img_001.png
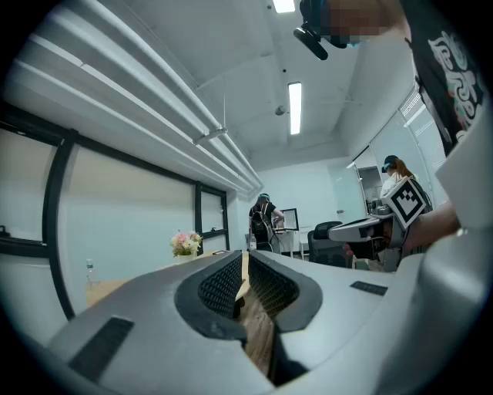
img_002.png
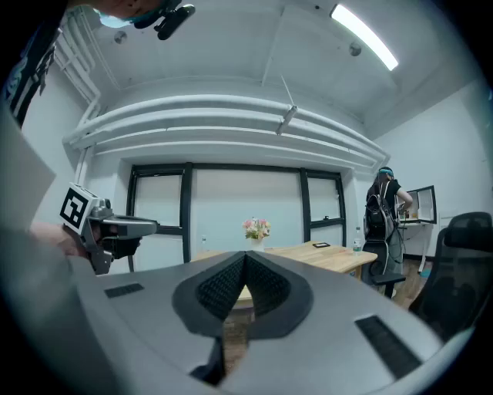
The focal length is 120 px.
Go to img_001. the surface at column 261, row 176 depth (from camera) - 3.66 m
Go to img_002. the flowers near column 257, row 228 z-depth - 0.62 m
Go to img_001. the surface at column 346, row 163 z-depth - 2.71 m
